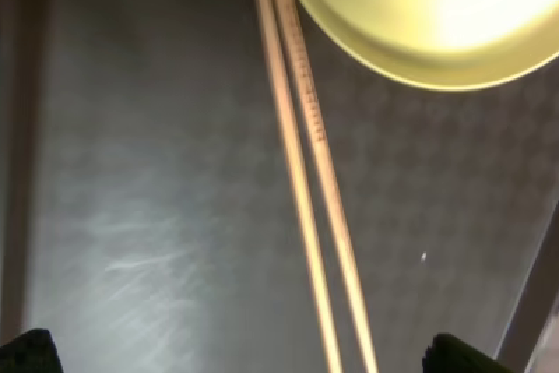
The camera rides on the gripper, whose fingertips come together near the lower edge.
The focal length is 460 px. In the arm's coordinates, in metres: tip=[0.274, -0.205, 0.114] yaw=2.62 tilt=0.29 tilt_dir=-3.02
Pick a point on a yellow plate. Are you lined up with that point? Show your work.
Yellow plate: pixel (452, 14)
Going straight down, the gripper lands at: (180, 195)
Error right in the picture ~ 0.125 m
Error up in the picture ~ 0.081 m
Picture right, in the arm's axes = (cos(yaw), sin(yaw)) = (cos(2.62), sin(2.62)) = (-0.867, 0.498)
Picture up, in the arm's axes = (-sin(yaw), cos(yaw)) = (-0.498, -0.867)
Move = error right * picture right + error up * picture up = 0.125 * (-0.867, 0.498) + 0.081 * (-0.498, -0.867) = (-0.149, -0.008) m
Target = tip + move = (0.274, -0.205) + (-0.149, -0.008) = (0.125, -0.213) m
Length of the move = sqrt((-0.149)**2 + (-0.008)**2) = 0.149 m
Lined up (within 0.02 m)? 0.149 >= 0.02, so no
